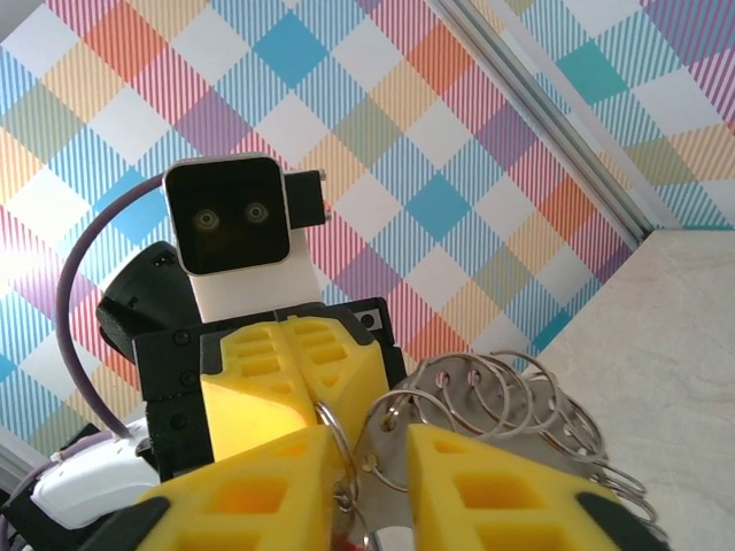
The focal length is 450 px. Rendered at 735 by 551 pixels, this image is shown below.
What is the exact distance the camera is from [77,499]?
1.161 feet

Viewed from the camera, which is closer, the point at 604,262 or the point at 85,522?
the point at 85,522

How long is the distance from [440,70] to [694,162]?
0.41 m

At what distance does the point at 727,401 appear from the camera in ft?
1.55

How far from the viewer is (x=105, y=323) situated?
0.23 meters

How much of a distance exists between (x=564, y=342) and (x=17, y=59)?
94.4 centimetres

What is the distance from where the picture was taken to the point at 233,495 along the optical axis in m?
0.07

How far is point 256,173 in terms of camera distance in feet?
0.54

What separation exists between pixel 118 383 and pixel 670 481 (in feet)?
2.50

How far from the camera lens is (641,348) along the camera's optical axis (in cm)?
61.3

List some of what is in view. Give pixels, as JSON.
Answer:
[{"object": "keyring", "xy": [517, 402]}, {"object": "keys", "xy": [341, 540]}]

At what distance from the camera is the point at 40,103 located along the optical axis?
666 millimetres

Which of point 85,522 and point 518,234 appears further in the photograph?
point 518,234

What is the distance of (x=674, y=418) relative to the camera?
0.50m

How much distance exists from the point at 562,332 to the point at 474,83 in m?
0.45

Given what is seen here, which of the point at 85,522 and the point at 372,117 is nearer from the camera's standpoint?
the point at 85,522

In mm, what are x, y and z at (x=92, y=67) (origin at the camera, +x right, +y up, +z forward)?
(-405, 316, 671)

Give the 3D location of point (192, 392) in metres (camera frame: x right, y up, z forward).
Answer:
(-0.062, -0.042, 0.164)
